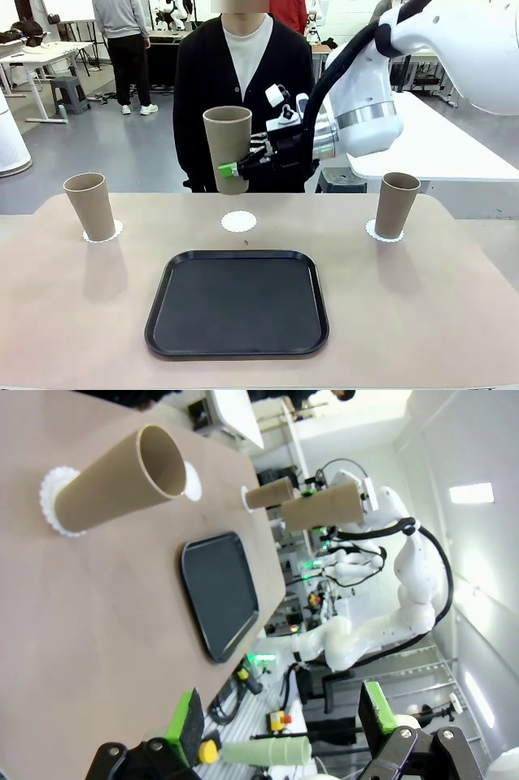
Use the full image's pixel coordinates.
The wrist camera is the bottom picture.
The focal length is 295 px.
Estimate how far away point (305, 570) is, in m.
2.81
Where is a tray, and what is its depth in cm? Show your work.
Location: (219, 593)
Endpoints: (205, 539), (236, 646)
Size in the image = sqrt((236 - 205)^2 + (646 - 539)^2) = 111 px
True size: about 26.1 cm
Distance from the camera = focal length * true size / size in the image = 295 * 26.1 / 111 = 69.4 cm
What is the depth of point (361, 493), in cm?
62.3
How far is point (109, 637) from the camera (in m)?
0.36
